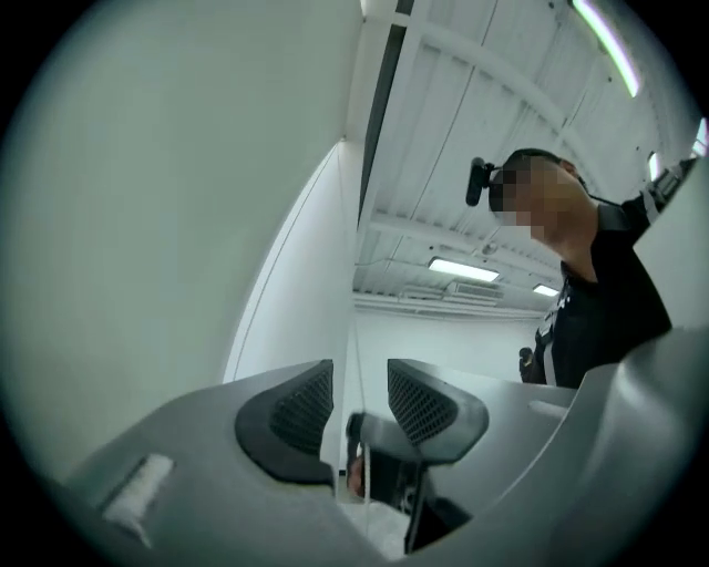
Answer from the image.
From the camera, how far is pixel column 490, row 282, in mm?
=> 2468 mm from the camera.
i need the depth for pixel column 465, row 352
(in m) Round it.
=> Roughly 2.73 m from the viewpoint.
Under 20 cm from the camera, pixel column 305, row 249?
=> no
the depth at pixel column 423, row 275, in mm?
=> I'd say 2511 mm.
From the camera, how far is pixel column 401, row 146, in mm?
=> The camera is 1161 mm from pixel column 401, row 146.
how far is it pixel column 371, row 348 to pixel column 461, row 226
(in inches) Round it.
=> Roughly 87 in in a straight line.
